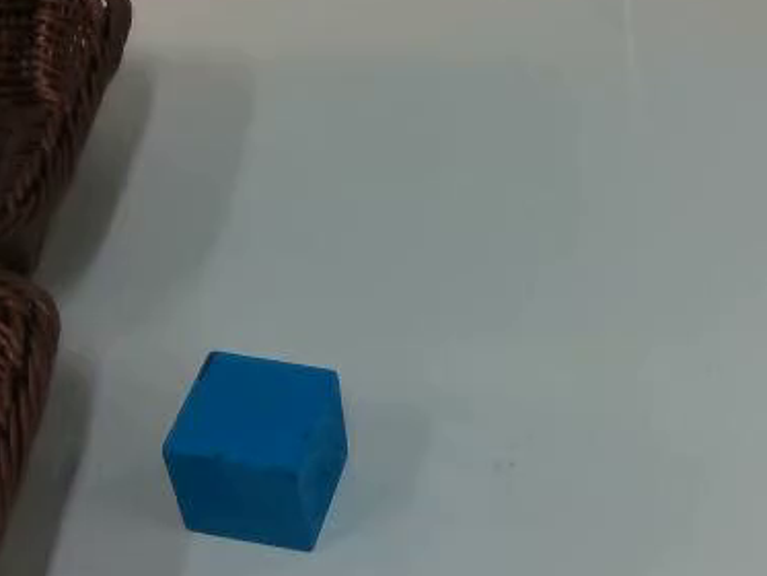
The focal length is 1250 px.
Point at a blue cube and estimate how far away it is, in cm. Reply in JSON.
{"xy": [256, 447], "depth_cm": 43.6}
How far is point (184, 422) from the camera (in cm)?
44.3
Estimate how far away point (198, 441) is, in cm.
43.8
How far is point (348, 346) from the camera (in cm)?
53.5
